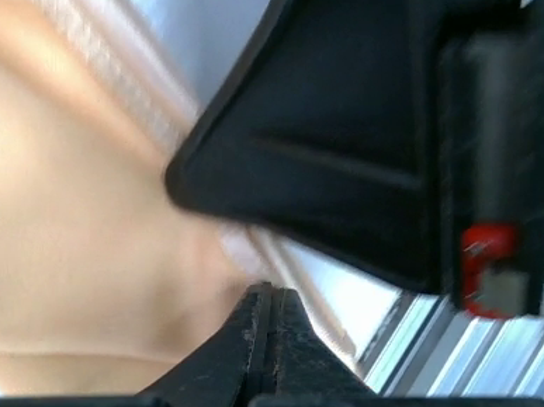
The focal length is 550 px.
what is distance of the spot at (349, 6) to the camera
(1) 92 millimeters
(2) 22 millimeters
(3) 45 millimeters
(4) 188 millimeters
(1) 92 millimeters
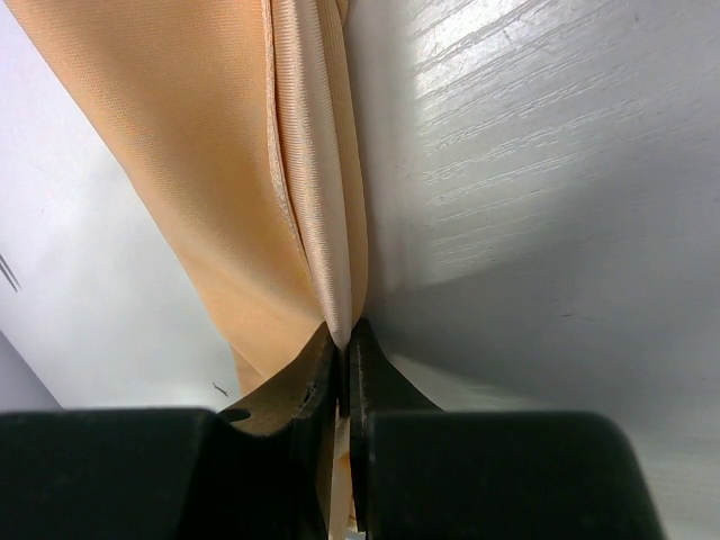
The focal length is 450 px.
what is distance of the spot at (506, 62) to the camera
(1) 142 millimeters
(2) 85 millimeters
(2) 85 millimeters
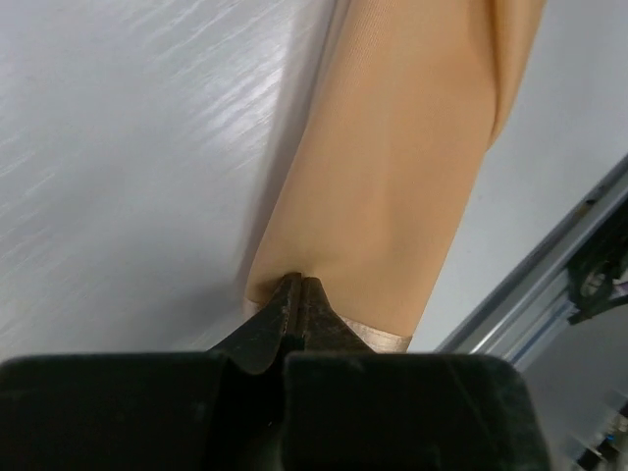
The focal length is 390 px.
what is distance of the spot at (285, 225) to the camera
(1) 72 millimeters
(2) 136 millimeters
(2) 136 millimeters
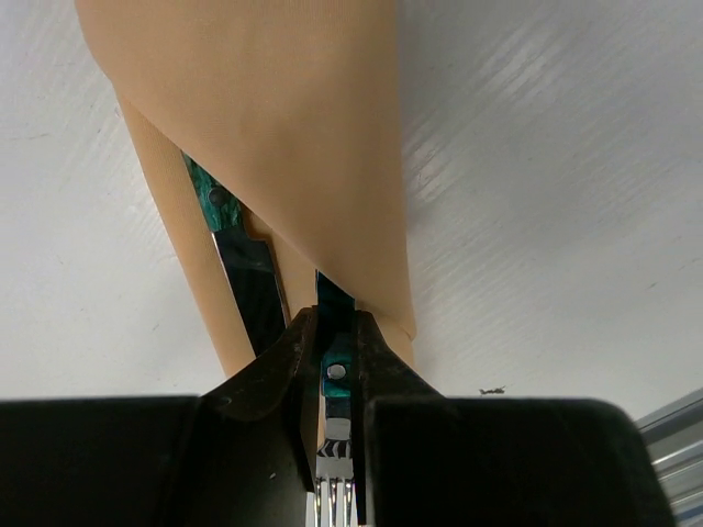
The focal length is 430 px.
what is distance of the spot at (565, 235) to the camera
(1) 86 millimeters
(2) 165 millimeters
(2) 165 millimeters
